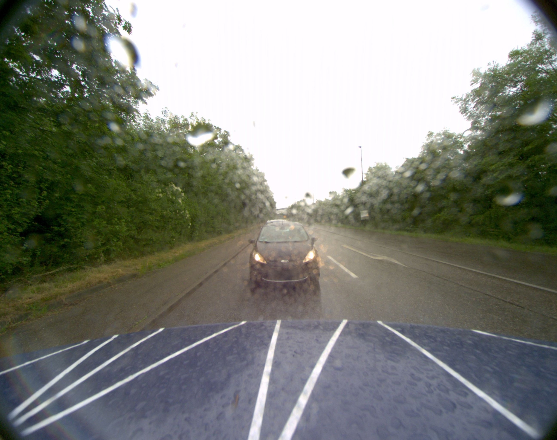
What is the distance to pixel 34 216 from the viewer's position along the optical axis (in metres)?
4.15

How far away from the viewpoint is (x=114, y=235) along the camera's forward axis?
20.3ft

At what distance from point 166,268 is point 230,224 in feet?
40.7

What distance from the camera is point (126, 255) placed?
692 centimetres

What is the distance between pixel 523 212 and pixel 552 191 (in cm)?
119

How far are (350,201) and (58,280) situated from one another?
27.8 metres

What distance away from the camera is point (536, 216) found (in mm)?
8498

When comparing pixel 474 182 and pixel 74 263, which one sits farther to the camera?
pixel 474 182

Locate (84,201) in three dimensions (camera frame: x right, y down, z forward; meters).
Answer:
(-5.63, -0.60, 5.64)

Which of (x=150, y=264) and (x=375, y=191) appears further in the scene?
(x=375, y=191)

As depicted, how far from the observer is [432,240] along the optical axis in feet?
39.8

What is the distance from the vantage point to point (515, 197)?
8582mm

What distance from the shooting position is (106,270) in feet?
20.1

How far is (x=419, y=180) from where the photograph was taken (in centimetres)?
1749

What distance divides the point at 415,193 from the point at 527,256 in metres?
9.26

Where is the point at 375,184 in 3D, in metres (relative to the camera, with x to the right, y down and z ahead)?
(9.39, -3.66, 19.08)

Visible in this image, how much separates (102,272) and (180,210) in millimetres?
4765

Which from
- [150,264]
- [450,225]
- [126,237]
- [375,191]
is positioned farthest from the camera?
[375,191]

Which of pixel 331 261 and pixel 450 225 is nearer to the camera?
pixel 331 261

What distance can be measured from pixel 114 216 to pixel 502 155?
1774cm

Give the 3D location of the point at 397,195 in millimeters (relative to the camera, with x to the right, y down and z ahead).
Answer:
(10789, -2441, 17982)

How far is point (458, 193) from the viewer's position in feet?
45.3

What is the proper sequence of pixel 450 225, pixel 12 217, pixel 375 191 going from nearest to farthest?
pixel 12 217
pixel 450 225
pixel 375 191
